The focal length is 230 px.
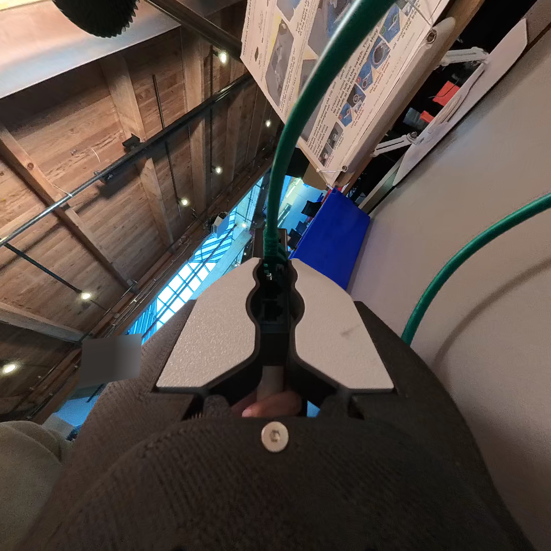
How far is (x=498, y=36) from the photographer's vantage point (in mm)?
1136

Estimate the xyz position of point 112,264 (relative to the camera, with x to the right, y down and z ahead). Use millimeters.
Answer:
(-2715, -189, 3853)

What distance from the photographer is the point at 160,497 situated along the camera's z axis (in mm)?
42

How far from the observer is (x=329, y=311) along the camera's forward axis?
0.293ft

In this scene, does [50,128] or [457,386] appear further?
[50,128]

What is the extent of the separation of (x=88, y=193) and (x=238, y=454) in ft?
13.212

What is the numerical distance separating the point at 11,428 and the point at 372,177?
209.5 cm

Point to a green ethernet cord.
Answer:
(298, 125)

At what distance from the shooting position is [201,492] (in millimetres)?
42

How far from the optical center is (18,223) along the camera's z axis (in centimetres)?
249.5

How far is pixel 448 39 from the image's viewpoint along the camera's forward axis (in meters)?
0.263

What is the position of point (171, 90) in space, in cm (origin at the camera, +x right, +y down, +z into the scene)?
(-148.7, -265.6, 331.4)

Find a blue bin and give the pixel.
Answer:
[331,238]

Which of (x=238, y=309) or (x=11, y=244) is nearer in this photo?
(x=238, y=309)

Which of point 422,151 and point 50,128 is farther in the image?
point 50,128

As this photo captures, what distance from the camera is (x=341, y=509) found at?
0.133 ft

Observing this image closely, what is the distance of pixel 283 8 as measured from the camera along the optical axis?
16.52 inches

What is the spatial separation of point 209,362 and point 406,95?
1.375ft

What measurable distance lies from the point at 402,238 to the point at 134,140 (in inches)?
144.92
